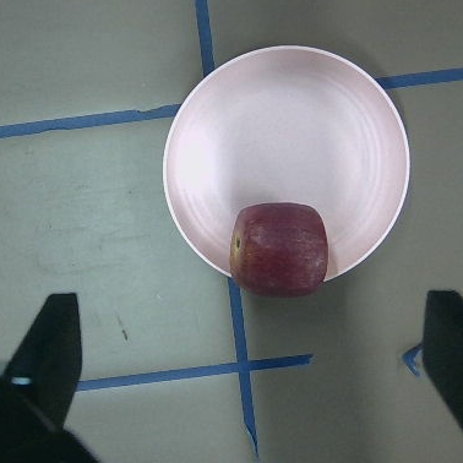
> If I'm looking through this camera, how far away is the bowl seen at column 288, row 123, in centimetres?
47.0 centimetres
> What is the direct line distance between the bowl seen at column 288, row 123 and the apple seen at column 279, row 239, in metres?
0.105 metres
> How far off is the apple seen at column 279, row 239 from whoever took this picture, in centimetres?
41.5 centimetres
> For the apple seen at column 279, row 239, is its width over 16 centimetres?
No
